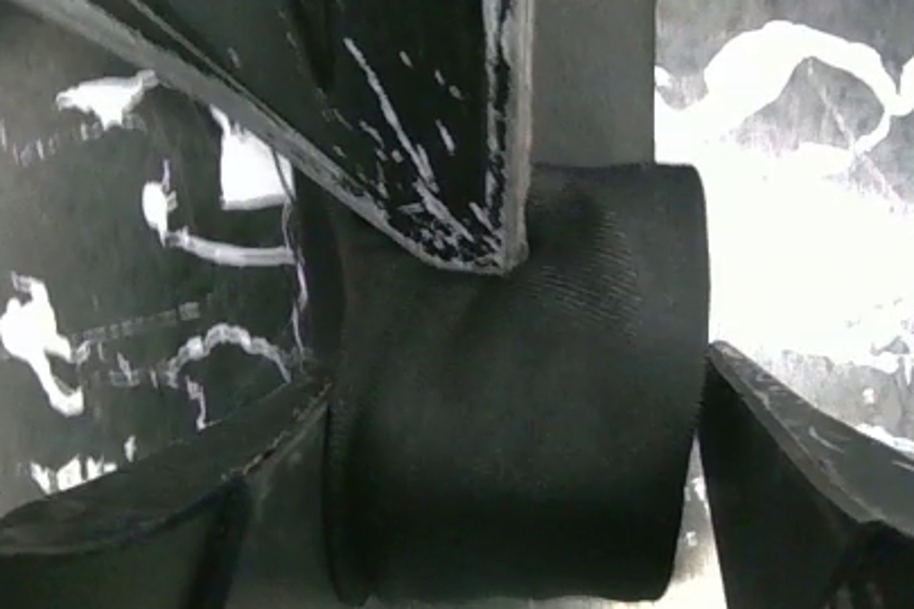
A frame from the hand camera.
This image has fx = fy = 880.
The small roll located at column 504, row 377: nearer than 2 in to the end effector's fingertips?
yep
